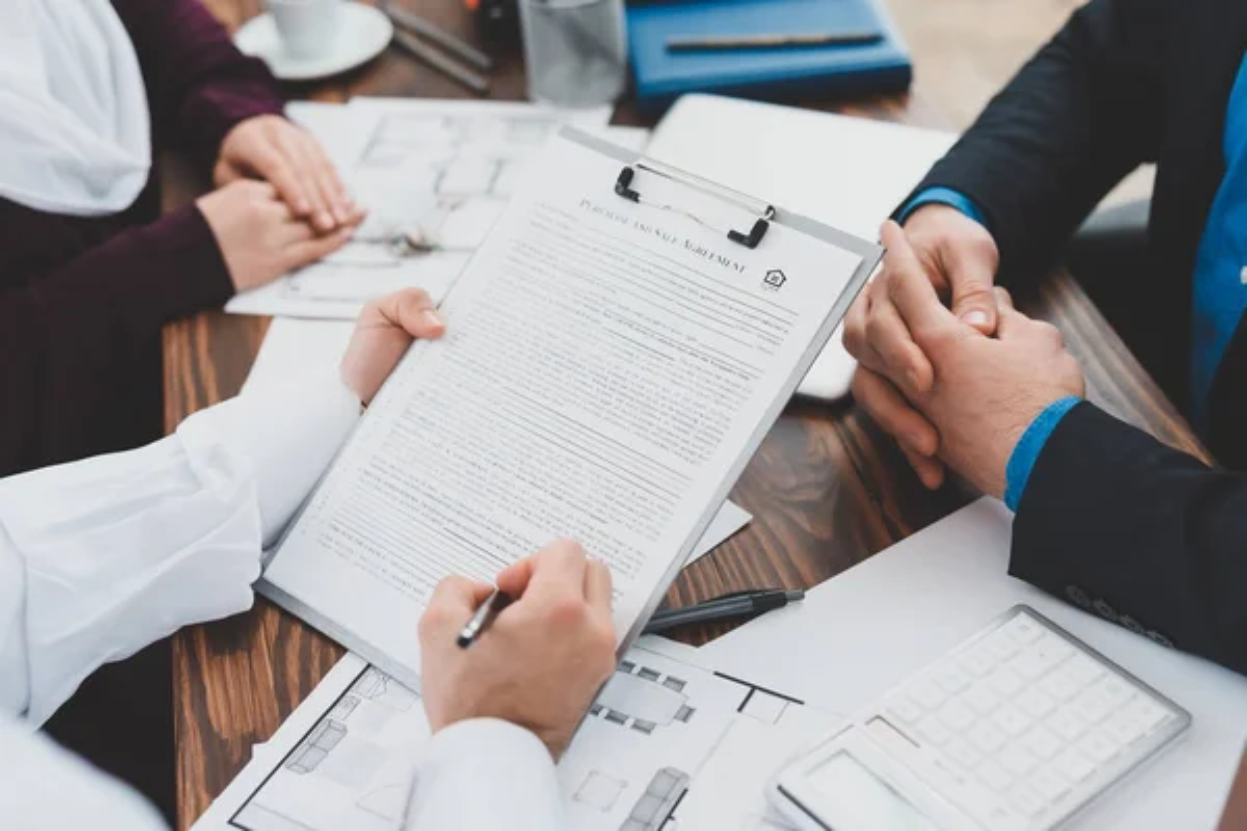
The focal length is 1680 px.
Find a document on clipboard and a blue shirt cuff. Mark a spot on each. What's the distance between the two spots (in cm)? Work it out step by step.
Document on clipboard: at (572, 395), depth ≈ 82.5 cm
Blue shirt cuff: at (1031, 449), depth ≈ 82.9 cm
Difference in the image plane ≈ 22.8 cm
Depth difference = 82.9 - 82.5 = 0.4 cm
Distance = sqrt(difference in the image plane^2 + depth difference^2) = sqrt(22.8^2 + 0.4^2) = 22.8 cm
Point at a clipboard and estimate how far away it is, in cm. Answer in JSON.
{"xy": [645, 196], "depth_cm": 85.0}
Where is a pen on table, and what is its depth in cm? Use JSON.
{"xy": [770, 40], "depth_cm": 120.0}
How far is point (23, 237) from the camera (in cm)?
105.1
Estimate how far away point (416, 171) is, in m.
1.14
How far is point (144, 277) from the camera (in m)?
1.03
